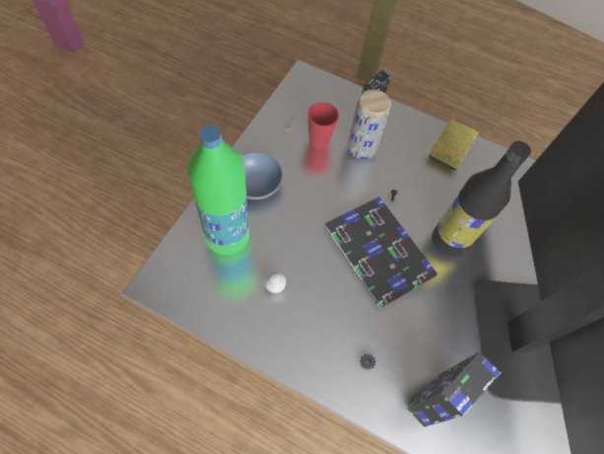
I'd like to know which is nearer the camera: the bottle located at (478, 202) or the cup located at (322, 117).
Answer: the bottle
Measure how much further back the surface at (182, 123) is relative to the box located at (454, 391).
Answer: 1.513 meters
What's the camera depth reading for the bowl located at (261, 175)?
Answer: 0.989 meters
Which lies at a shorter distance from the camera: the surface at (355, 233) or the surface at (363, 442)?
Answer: the surface at (355, 233)
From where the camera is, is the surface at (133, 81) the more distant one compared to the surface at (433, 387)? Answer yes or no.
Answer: yes
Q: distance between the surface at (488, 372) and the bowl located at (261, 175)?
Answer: 0.578 meters
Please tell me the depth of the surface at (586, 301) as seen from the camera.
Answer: 0.646 meters
